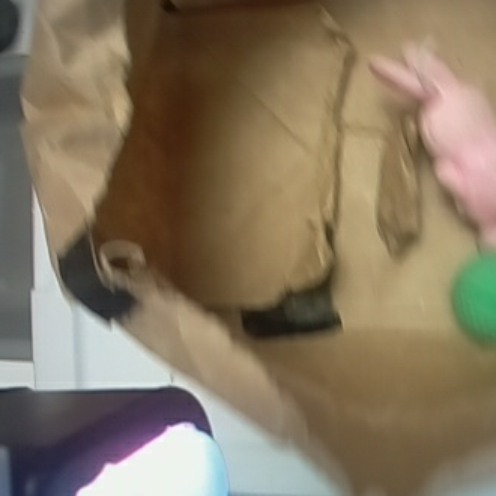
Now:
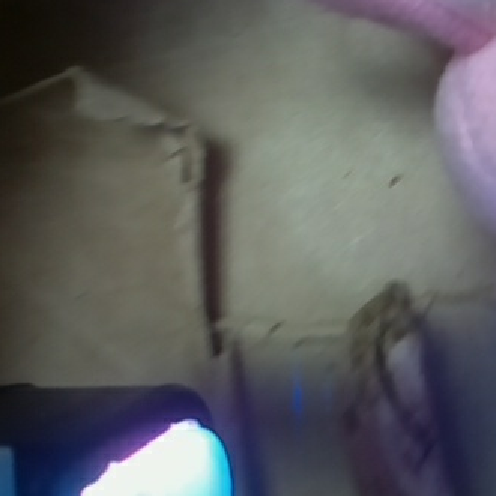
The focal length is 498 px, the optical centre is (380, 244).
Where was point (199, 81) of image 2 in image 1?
[350, 25]
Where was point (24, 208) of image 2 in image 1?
[263, 56]
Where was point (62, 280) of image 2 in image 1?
[272, 89]
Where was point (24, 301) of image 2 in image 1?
[250, 95]
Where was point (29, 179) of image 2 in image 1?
[269, 45]
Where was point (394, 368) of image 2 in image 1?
[408, 128]
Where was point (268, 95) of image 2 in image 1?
[376, 37]
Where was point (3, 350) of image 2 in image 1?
[232, 115]
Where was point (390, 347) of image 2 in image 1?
[408, 121]
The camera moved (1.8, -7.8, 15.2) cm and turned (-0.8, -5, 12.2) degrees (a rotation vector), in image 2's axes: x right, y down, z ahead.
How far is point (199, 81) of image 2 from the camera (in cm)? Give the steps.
Same point in image 1: (350, 25)
Lens distortion: small
Without the rotation = (350, 25) rotated by (0.8, 5, -12.2) degrees = (347, 25)
Disparity in x = 347 - 199 = 148 px
Pixels from centre = 347 - 380 = -33 px
Depth = (focal length * move right - pixels from centre * move ahead) / disparity = (498 * 1.8 - (-33) * 15.2) / 148 = (896.4 - (-501.6)) / 148 = 1398 / 148 = 9.4 cm
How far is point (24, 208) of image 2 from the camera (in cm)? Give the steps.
Same point in image 1: (263, 56)
Lens distortion: too large to triangulate
Estimated depth: about 10.1 cm
